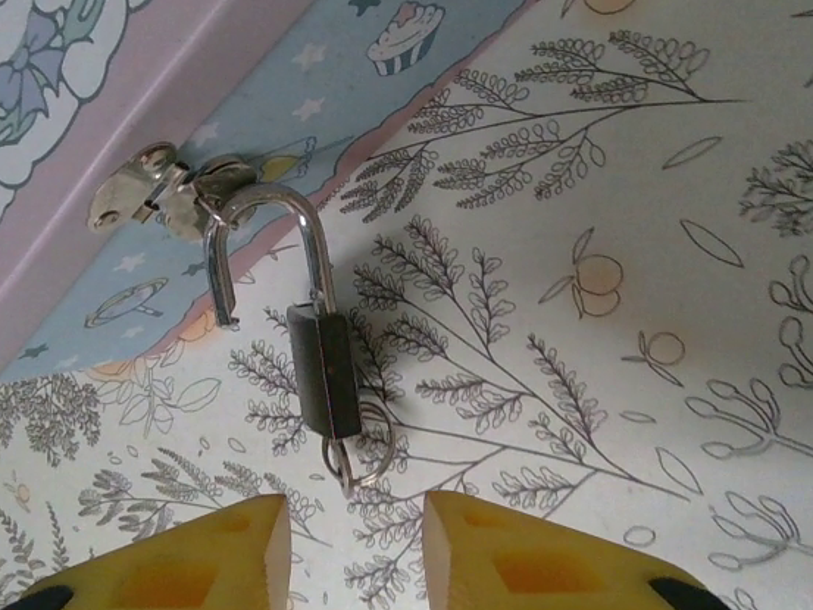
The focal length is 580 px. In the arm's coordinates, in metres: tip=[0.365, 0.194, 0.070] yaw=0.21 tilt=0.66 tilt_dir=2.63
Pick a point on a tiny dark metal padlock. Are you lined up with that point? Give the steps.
Tiny dark metal padlock: at (325, 368)
Spot straight below the gripper: (467, 440)
Offset right in the image ~ -0.023 m
Offset up in the image ~ 0.020 m
Image right, in the arm's axes = (cos(yaw), sin(yaw)) = (cos(0.21), sin(0.21)) = (0.978, 0.208)
Image up, in the arm's axes = (-sin(yaw), cos(yaw)) = (-0.208, 0.978)
Move = offset right * image right + offset up * image up = -0.023 * (0.978, 0.208) + 0.020 * (-0.208, 0.978) = (-0.027, 0.015) m
Target = tip + move = (0.365, 0.194) + (-0.027, 0.015) = (0.338, 0.209) m
Length of the move = sqrt((-0.027)**2 + 0.015**2) = 0.031 m
Lined up (within 0.02 m)? 0.031 >= 0.02, so no
